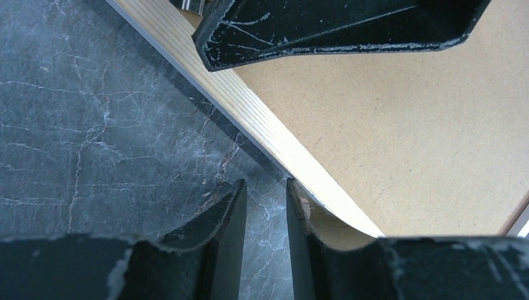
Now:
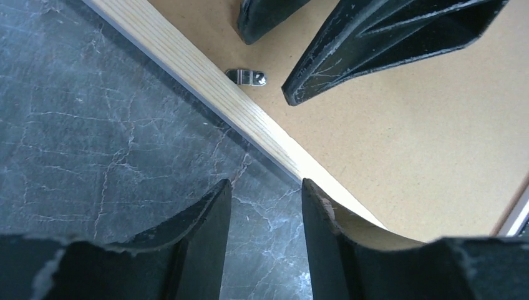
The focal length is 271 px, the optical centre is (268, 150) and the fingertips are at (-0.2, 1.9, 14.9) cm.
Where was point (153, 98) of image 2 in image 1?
[130, 68]
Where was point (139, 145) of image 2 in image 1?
[116, 121]
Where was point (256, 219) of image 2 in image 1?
[251, 205]
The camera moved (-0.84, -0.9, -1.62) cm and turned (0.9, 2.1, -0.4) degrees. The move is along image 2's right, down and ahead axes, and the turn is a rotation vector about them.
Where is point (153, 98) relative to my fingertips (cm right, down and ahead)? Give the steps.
Match in image 1: (130, 68)
Lens distortion: small
With the camera's turn undone = (130, 68) rotated by (-0.9, -2.1, 0.4) degrees = (119, 70)
Shift in x = 119 - 153 = -34 px
Pixels from centre = 119 - 268 = -149 px
Depth = (focal length * move right - pixels from centre * move ahead) / shift = (271 * (-0.84) - (-149) * (-1.62)) / (-34) = (-227.64 - 241.38) / (-34) = -469.02 / (-34) = 13.8 cm
Right of the camera = (x - centre x) * depth / focal length = (153 - 268) * 13.8 / 271 = -5.9 cm
Down from the camera = (y - centre y) * depth / focal length = (98 - 150) * 13.8 / 271 = -2.6 cm
Offset = (right, down, depth) - fingertips = (-5.9, -2.6, 13.8) - (-0.2, 1.9, 14.9) = (-5.7, -4.5, -1.1) cm
If I closed now, would that point be between the fingertips? no
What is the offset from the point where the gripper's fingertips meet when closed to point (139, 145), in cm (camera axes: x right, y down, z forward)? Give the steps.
Match in image 1: (116, 121)
Lens distortion: small
With the camera's turn undone = (116, 121) rotated by (-0.9, -2.1, 0.4) degrees = (103, 124)
Shift in x = 103 - 139 = -36 px
Pixels from centre = 103 - 268 = -165 px
Depth = (focal length * move right - pixels from centre * move ahead) / shift = (271 * (-0.84) - (-165) * (-1.62)) / (-36) = (-227.64 - 267.3) / (-36) = -494.94 / (-36) = 13.7 cm
Right of the camera = (x - centre x) * depth / focal length = (139 - 268) * 13.7 / 271 = -6.5 cm
Down from the camera = (y - centre y) * depth / focal length = (145 - 150) * 13.7 / 271 = -0.3 cm
Offset = (right, down, depth) - fingertips = (-6.5, -0.3, 13.7) - (-0.2, 1.9, 14.9) = (-6.3, -2.2, -1.2) cm
If I closed now, would that point be between the fingertips? no
